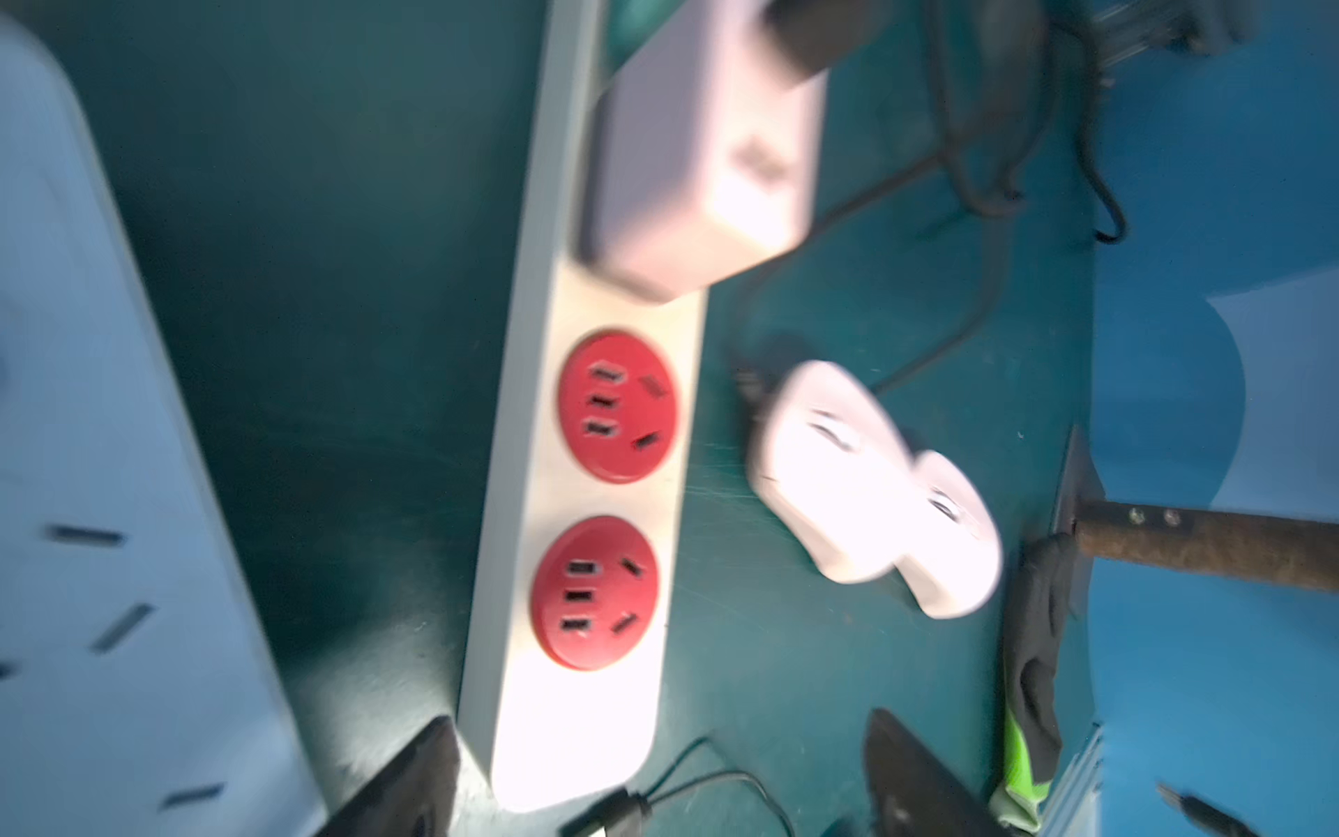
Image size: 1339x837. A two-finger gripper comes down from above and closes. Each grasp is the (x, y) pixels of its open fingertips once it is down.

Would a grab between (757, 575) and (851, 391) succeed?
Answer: Yes

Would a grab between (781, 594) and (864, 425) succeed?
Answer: Yes

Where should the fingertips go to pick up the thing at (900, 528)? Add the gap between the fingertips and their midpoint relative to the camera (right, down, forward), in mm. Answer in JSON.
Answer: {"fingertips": [[754, 558], [781, 332]], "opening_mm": 82, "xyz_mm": [41, -3, 180]}

